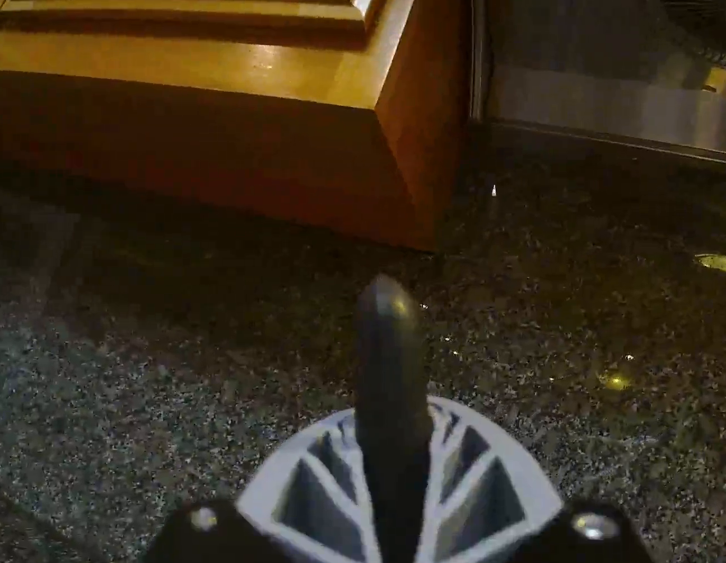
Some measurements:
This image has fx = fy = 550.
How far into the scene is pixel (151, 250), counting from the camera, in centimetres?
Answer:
73.0 centimetres from the camera.
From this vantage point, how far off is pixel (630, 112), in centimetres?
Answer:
Pixel (630, 112) sits about 53.7 centimetres away.
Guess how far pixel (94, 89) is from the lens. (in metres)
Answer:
Looks like 0.476 metres.
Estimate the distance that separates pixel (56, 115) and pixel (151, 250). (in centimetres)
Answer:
Approximately 21.2 centimetres.
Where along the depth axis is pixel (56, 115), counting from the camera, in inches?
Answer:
22.9 inches or so.
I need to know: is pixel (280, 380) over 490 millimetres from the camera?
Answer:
Yes
